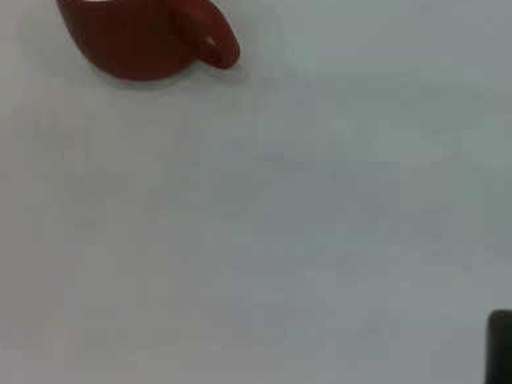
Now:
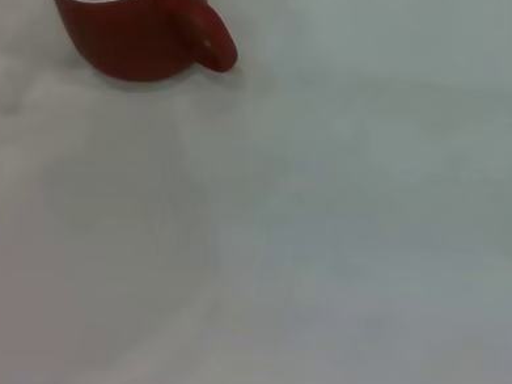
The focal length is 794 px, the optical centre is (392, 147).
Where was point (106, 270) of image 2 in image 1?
[107, 270]
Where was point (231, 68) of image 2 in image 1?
[233, 65]
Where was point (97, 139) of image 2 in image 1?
[99, 138]
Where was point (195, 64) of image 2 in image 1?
[198, 62]
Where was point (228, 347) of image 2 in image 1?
[229, 348]
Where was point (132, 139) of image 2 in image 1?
[134, 138]
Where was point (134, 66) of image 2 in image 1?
[136, 64]
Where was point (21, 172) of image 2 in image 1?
[22, 171]
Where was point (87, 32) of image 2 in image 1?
[88, 30]
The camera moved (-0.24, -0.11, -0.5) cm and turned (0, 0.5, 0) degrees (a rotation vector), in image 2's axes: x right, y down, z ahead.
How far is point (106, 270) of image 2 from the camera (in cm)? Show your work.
Same point in image 1: (107, 270)
Lens distortion: small
With the camera's turn undone = (107, 270) rotated by (0, -0.5, 0) degrees = (99, 270)
Disparity in x = 99 − 106 = -7 px, too small to triangulate
Depth by eye ≈ 51.2 cm
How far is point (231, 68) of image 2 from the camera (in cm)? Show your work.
Same point in image 1: (233, 65)
Lens distortion: small
With the camera's turn undone = (233, 65) rotated by (0, -0.5, 0) degrees = (226, 65)
Disparity in x = 226 − 231 = -5 px, too small to triangulate
Depth by eye ≈ 58.6 cm
